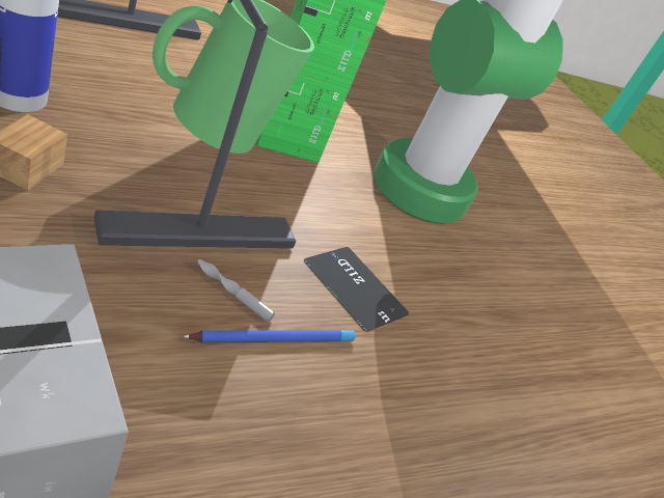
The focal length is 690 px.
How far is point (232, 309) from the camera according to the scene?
51.4 centimetres

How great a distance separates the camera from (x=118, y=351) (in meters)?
0.450

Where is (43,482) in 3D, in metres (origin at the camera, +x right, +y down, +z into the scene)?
(-0.138, 0.111, 0.329)

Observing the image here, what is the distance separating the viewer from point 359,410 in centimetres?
48.5

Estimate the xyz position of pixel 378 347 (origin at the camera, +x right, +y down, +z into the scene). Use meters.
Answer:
(0.036, 0.076, 0.539)

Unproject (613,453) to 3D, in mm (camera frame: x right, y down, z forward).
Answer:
(220, 160, 544)

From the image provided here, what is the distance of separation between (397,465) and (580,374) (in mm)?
226

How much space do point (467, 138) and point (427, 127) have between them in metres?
0.040

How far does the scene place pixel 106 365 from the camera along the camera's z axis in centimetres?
35.2

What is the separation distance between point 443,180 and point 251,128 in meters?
0.229

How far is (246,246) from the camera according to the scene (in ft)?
1.862

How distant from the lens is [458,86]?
0.618 metres

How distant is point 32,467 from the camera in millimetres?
316

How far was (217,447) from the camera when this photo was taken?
423 millimetres

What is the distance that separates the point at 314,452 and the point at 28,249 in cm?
21.5

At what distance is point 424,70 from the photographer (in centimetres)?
100.0
